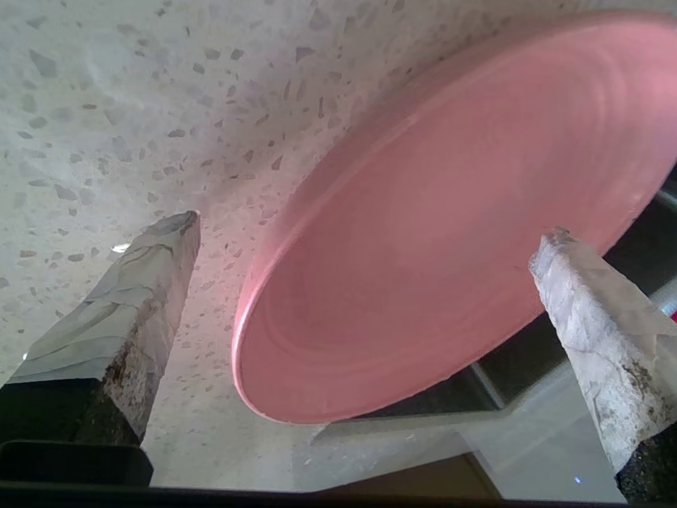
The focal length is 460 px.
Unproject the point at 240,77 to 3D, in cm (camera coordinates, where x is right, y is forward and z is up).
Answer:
(-2.4, 10.9, 4.2)

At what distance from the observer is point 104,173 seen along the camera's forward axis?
4.28 inches

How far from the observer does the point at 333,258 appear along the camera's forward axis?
0.18 m

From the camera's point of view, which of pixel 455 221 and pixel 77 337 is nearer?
pixel 77 337

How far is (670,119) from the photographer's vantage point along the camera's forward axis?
0.600ft

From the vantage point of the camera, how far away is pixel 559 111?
17.2 cm

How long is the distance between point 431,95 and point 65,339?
104mm

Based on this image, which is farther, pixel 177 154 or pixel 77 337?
pixel 177 154

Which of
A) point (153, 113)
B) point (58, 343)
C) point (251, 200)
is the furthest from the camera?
point (251, 200)

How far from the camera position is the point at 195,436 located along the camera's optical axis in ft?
0.75

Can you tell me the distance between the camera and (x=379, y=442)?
0.42m

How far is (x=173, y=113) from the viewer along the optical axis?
0.351ft

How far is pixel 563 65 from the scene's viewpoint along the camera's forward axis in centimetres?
14.8

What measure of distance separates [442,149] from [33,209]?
0.404ft

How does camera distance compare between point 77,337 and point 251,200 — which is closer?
point 77,337

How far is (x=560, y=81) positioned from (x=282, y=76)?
0.10 meters

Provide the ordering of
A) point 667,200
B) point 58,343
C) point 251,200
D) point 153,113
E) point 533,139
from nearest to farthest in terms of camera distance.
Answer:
point 58,343, point 153,113, point 251,200, point 533,139, point 667,200

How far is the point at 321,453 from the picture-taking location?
35.7 cm

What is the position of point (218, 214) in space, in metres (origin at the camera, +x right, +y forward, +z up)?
(-0.035, 0.134, 0.012)

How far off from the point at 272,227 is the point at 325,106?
0.04 m

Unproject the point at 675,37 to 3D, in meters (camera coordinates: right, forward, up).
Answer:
(0.105, 0.145, 0.067)

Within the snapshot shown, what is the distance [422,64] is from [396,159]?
0.099 feet

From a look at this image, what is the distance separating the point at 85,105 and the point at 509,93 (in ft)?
0.41
